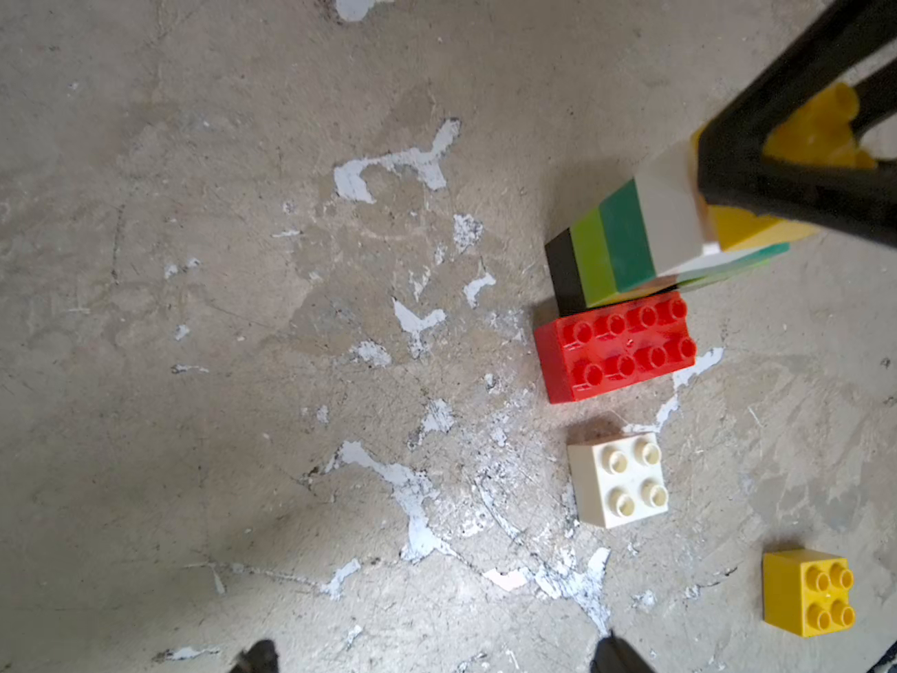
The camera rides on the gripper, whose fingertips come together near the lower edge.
The depth of the yellow brick at <806, 577> is 21.5 cm.
The left/right displacement of the yellow brick at <806, 577> relative to the tool tip is 16.8 cm right.
